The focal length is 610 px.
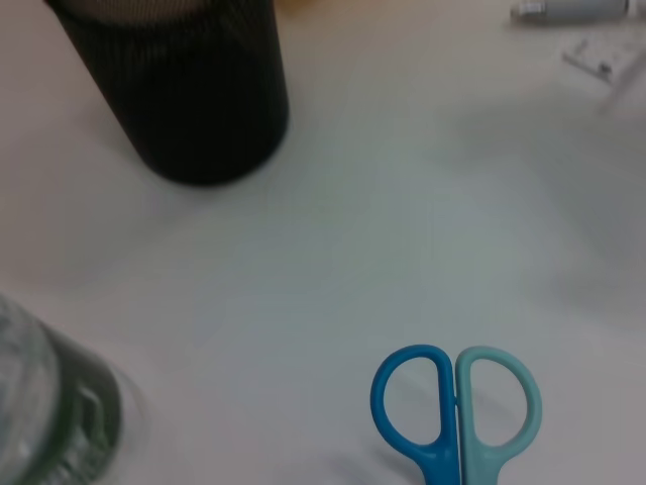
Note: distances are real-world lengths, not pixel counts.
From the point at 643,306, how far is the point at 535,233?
0.053 meters

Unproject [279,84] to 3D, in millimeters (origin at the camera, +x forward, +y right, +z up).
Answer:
(259, -15, 68)

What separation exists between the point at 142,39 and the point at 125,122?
55 millimetres

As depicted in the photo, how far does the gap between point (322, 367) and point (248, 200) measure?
0.292 ft

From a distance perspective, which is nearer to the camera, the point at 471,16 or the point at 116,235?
the point at 116,235

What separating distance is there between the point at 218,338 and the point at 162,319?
0.028m

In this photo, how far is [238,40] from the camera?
0.212 m

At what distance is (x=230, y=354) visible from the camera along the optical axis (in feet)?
0.876

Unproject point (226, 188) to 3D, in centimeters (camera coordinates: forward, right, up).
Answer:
(30.0, -4.4, 2.8)

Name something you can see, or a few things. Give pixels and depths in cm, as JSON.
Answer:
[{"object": "bottle", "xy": [49, 413], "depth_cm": 16.7}, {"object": "pen holder", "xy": [187, 91], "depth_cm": 22.3}]

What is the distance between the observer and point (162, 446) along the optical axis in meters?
0.253

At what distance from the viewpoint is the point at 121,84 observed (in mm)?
223

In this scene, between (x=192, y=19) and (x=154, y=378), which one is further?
(x=154, y=378)

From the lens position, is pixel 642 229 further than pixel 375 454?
Yes

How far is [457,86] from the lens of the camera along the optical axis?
31.6cm

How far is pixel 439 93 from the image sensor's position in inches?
12.42

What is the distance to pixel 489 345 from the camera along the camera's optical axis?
0.857 ft

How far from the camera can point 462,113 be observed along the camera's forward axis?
31.0cm
